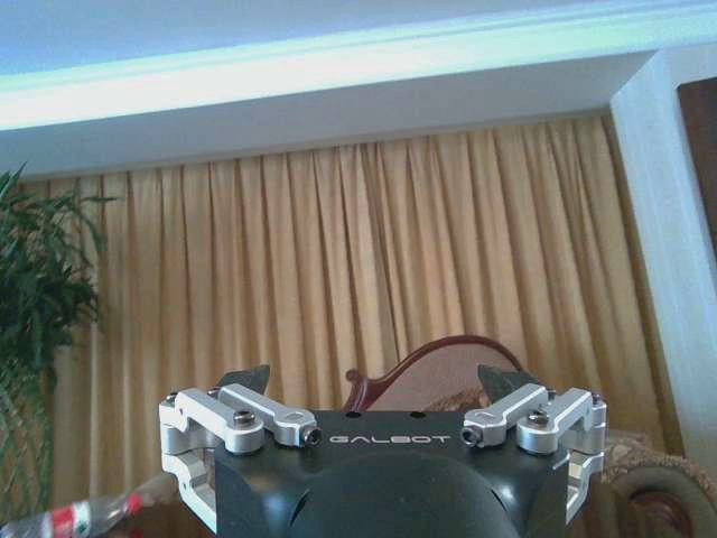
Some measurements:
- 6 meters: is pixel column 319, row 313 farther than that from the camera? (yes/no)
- No
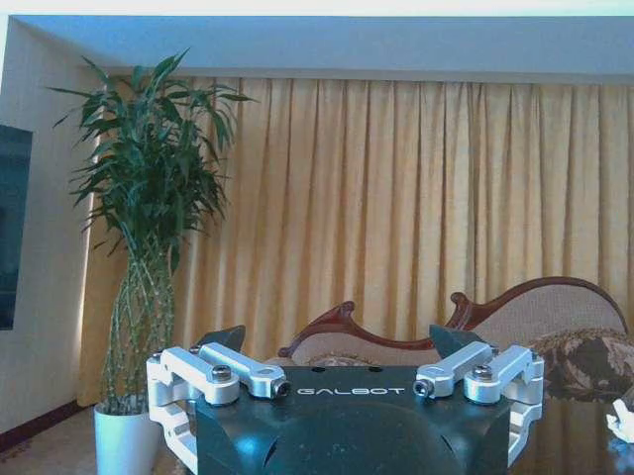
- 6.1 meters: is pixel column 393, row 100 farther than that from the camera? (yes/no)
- No
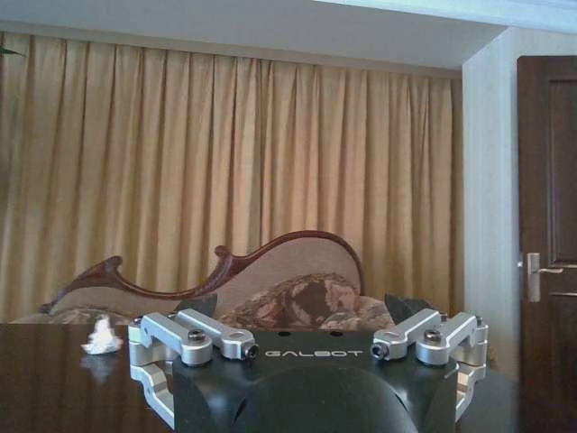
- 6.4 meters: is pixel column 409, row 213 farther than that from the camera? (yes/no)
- No
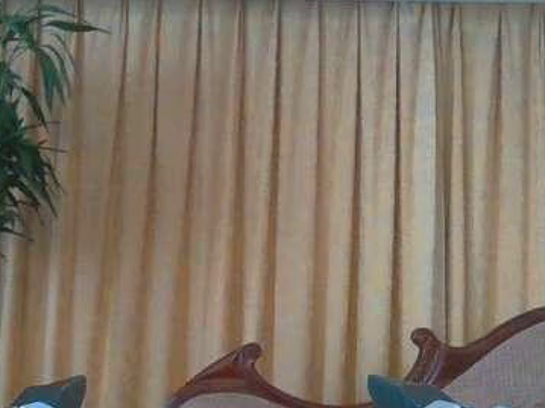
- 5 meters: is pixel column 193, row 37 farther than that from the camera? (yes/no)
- No
